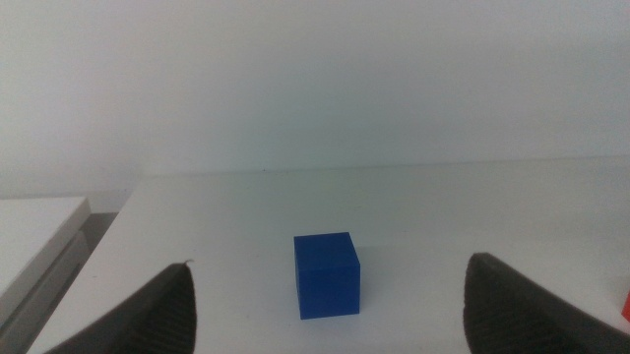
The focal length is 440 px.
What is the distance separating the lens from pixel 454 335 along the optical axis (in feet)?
1.162

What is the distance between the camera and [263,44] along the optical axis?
1.854 ft

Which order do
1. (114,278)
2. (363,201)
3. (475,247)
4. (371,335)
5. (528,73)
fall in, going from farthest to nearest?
(528,73)
(363,201)
(475,247)
(114,278)
(371,335)

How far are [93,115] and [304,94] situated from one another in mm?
283

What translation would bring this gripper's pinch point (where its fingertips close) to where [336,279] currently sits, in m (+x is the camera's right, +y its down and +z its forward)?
(0.009, 0.052, 0.238)

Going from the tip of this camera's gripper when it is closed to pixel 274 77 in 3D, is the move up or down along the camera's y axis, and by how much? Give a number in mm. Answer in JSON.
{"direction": "up", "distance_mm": 163}

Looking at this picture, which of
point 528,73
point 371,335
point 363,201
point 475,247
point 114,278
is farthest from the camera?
point 528,73

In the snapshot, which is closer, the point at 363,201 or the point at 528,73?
the point at 363,201

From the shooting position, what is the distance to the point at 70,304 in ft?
1.316

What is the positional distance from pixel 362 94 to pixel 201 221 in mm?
267

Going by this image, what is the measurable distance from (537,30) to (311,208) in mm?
368

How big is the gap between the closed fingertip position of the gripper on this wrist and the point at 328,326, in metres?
0.266

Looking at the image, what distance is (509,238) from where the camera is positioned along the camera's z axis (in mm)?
473

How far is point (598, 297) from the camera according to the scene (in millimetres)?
387

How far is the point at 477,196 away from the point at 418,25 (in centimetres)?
22.8

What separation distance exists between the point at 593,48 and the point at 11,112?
770 mm

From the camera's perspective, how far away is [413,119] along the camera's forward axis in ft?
2.024

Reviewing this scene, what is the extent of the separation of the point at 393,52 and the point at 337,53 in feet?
0.238

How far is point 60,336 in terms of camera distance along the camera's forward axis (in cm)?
36.5

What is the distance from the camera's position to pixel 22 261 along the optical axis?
46.1 centimetres

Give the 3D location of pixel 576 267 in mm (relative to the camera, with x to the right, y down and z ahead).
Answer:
(243, 84, 424)

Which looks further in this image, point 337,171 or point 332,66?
point 337,171

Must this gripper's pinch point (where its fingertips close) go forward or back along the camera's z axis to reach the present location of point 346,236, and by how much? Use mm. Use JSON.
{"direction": "forward", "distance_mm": 272}

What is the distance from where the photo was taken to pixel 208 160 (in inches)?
24.84

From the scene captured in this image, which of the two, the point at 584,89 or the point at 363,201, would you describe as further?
the point at 584,89

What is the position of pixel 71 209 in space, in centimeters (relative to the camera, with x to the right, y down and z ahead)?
(-30.9, 3.8, 55.6)

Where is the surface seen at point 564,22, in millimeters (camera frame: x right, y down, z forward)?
(311, -200, 569)
